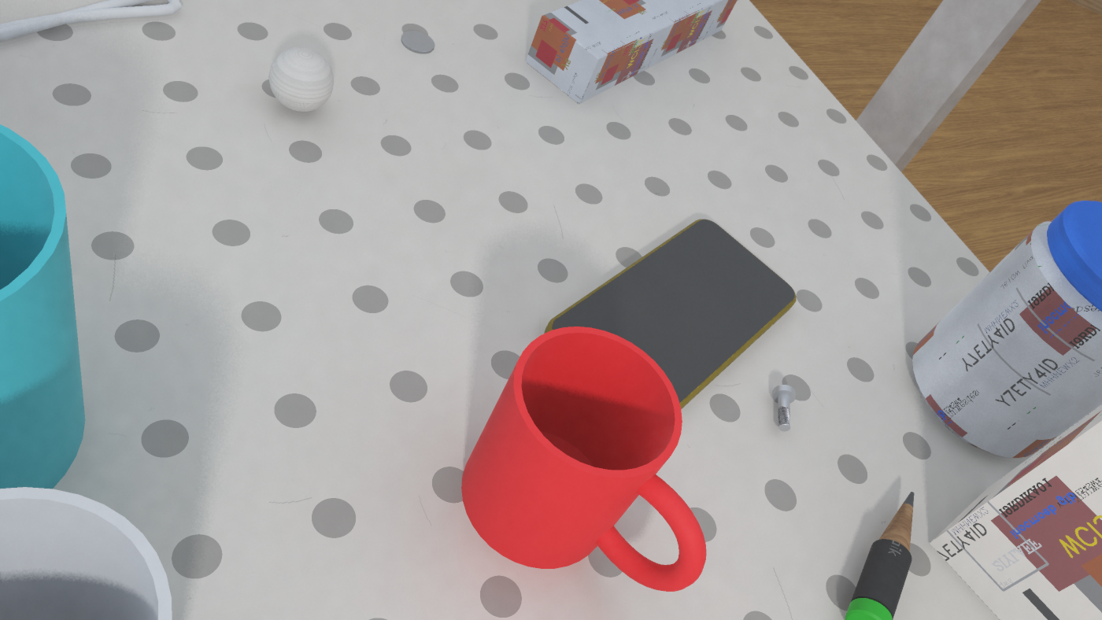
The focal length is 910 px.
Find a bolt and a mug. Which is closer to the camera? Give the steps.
Bolt: at (784, 402), depth ≈ 46.1 cm
Mug: at (593, 426), depth ≈ 39.2 cm
Comparison: 39.2 < 46.1
Answer: mug
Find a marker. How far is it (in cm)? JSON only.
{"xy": [885, 570], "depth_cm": 40.2}
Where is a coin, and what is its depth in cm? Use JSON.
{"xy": [417, 42], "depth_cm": 56.7}
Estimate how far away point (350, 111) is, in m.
0.508
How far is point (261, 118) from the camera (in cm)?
48.1
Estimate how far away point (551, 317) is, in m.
0.457
